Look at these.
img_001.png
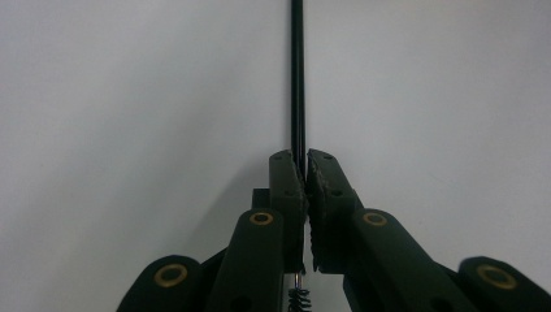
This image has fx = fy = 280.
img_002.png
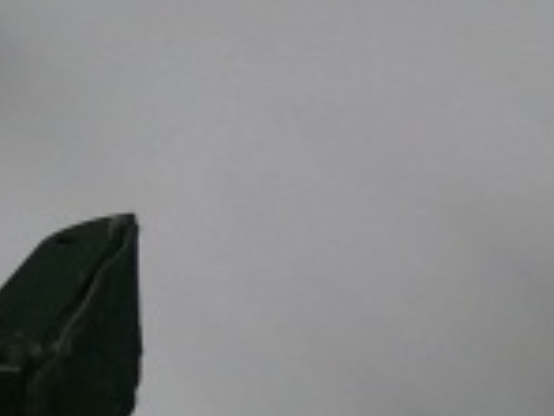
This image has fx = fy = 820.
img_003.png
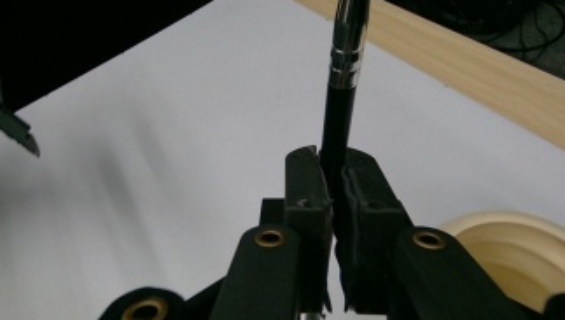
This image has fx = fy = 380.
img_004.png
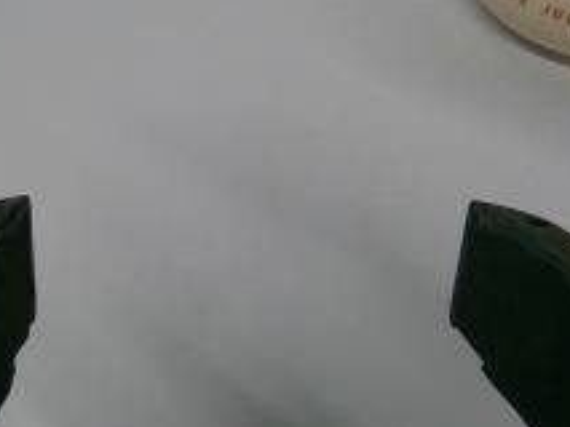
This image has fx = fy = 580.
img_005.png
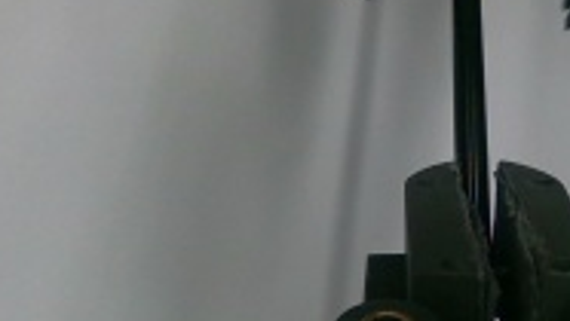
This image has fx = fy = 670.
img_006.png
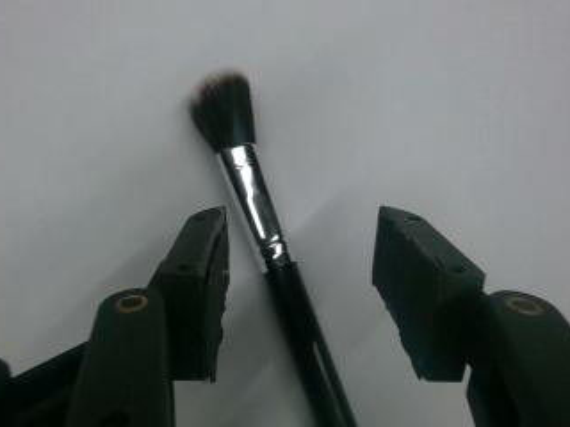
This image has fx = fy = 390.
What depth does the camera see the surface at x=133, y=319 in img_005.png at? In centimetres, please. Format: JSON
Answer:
{"value_cm": 22.3}
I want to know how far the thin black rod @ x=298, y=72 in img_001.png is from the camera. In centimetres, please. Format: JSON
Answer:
{"value_cm": 12.5}
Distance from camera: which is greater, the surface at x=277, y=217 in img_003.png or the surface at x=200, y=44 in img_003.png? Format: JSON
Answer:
{"value": "surface at x=200, y=44 in img_003.png"}
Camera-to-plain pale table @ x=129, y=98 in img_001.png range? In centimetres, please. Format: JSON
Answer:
{"value_cm": 12.3}
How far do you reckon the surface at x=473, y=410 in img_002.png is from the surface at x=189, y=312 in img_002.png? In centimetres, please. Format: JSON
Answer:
{"value_cm": 8.7}
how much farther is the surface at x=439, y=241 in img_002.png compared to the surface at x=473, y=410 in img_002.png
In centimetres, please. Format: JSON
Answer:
{"value_cm": 3.4}
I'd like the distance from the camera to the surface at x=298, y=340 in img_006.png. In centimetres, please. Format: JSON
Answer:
{"value_cm": 12.5}
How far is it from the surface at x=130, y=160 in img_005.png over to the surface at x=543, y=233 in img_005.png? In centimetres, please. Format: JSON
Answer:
{"value_cm": 18.2}
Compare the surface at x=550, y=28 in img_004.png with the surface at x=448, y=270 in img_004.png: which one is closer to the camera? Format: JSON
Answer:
{"value": "surface at x=448, y=270 in img_004.png"}
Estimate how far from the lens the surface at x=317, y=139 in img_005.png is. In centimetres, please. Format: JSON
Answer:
{"value_cm": 22.6}
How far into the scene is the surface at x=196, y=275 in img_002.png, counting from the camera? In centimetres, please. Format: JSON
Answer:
{"value_cm": 25.0}
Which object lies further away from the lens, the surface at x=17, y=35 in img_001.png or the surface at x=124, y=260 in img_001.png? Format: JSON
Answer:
{"value": "surface at x=17, y=35 in img_001.png"}
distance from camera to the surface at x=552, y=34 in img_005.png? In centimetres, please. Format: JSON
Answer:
{"value_cm": 21.7}
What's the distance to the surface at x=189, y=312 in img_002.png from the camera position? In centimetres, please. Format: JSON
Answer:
{"value_cm": 24.2}
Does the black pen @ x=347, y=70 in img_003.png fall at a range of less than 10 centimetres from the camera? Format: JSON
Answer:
{"value": true}
